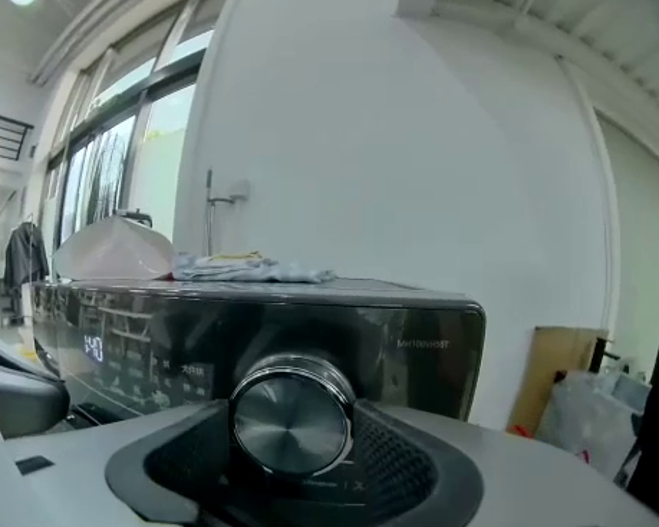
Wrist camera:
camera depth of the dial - 8.7 cm
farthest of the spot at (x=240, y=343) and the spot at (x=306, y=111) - The spot at (x=306, y=111)
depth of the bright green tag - Bright green tag not visible
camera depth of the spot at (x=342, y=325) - 10.7 cm
